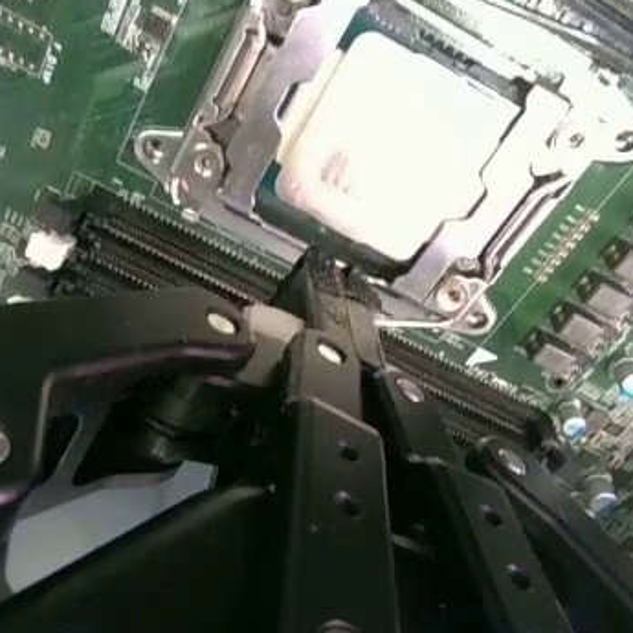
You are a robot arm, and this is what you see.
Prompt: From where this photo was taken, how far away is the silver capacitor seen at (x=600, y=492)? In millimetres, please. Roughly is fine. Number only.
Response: 214

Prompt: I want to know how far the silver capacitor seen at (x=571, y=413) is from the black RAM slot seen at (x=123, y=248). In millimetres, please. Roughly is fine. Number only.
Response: 129

